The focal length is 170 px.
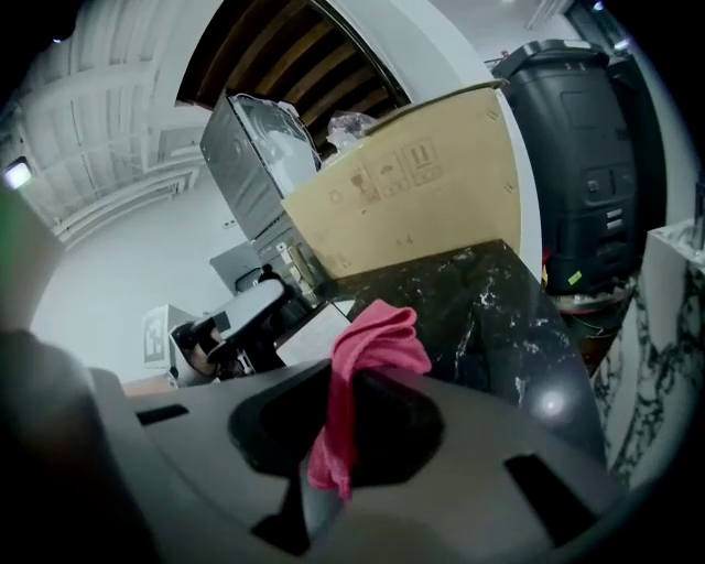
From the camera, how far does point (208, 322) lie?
0.429 feet

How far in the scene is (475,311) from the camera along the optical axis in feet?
0.530

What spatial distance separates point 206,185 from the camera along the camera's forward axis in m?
1.923

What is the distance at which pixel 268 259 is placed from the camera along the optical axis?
104.8 cm

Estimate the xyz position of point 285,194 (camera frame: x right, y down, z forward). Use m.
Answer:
(-0.288, -0.425, 0.747)

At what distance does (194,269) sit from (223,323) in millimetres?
2510

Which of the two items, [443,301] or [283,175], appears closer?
[443,301]

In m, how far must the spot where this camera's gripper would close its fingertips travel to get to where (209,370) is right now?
0.136

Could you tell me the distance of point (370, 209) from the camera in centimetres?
32.4

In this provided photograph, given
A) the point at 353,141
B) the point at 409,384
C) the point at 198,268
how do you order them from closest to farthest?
the point at 409,384 → the point at 353,141 → the point at 198,268

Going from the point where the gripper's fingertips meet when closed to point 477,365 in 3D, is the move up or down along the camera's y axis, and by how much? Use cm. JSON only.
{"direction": "down", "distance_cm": 2.3}

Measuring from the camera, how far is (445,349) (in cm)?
14.7

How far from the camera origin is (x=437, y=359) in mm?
143

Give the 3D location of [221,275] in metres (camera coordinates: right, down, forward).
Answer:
(-1.579, -0.054, 1.876)

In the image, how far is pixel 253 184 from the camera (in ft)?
2.476

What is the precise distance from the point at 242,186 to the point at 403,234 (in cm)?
95.0

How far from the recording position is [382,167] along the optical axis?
259 millimetres

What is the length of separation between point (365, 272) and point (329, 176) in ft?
0.797

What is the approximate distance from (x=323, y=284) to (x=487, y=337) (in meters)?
0.441

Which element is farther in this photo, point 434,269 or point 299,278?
point 299,278

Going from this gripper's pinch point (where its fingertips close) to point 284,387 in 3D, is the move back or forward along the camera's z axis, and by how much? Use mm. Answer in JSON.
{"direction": "back", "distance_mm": 43}

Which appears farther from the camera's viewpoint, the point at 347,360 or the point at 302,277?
the point at 302,277

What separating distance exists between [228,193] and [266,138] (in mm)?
428

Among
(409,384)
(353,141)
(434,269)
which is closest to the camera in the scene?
(409,384)

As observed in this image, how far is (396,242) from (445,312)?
20.5 centimetres

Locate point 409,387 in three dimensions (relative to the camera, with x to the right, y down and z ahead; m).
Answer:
(0.028, 0.047, 0.063)

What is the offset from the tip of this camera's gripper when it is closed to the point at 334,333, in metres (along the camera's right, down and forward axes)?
(-0.002, -0.004, 0.041)
